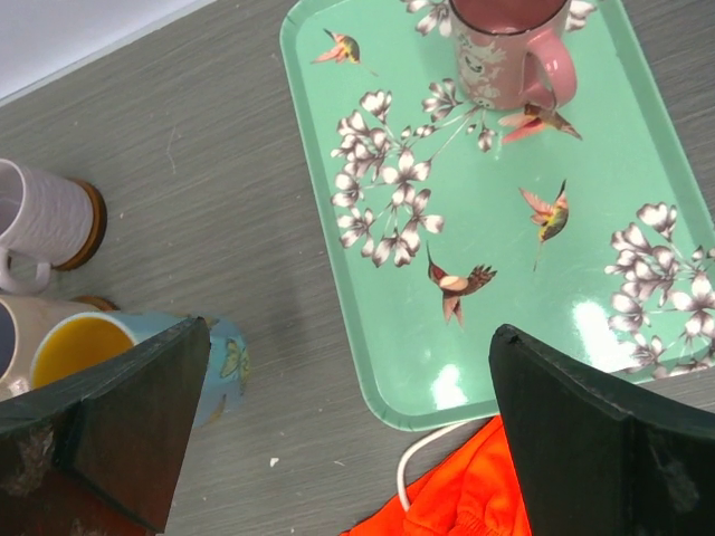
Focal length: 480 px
Is the brown coaster at (98, 222) more distant from the camera than 1.3 metres? Answer yes or no.

No.

how far away is the pink mug at (497, 50) from the brown coaster at (98, 222)
(in metres)

0.449 metres.

Find the distance between the pink mug at (497, 50) and the camera. (in metres)

0.352 metres.

Has the point at (568, 417) got more than 0.2 metres of space between it and the camera? Answer yes or no.

No.

Give the depth of the point at (41, 318) relative to the camera. (in metres)

0.432 metres.

The point at (533, 500) vs the point at (660, 392): is the first one farther from the camera? Answer yes or no.

No.

